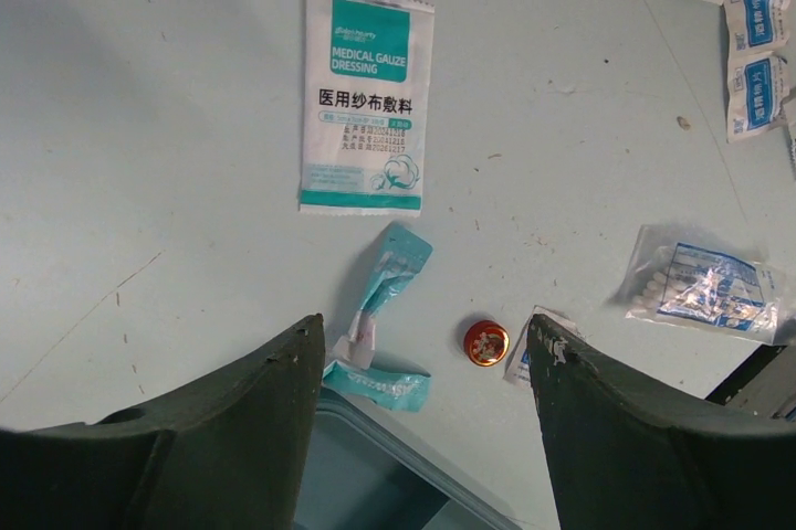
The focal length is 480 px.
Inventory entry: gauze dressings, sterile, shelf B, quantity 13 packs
Prompt: Is the small red tin at pixel x=486, y=343 small enough across to fit a 0.053 metres opening? True or false?
Response: true

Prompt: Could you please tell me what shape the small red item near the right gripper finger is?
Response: It is round, like a small disc or cap.

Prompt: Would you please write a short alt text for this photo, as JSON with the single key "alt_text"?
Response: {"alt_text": "Two dark gripper fingers above a pale, scuffed surface scattered with medical packets and wrappers"}

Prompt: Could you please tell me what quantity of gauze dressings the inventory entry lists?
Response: 13 packs

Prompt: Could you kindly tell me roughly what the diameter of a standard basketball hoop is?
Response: About 46 cm (18 inches)

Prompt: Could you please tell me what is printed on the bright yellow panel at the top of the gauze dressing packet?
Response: The panel is actually teal rather than yellow, and it reads "MEDICAL GAUZE DRESSING".

Prompt: How far away from the viewer does the small red tin at pixel x=486, y=343 sit? Measure in m.
Response: about 0.269 metres

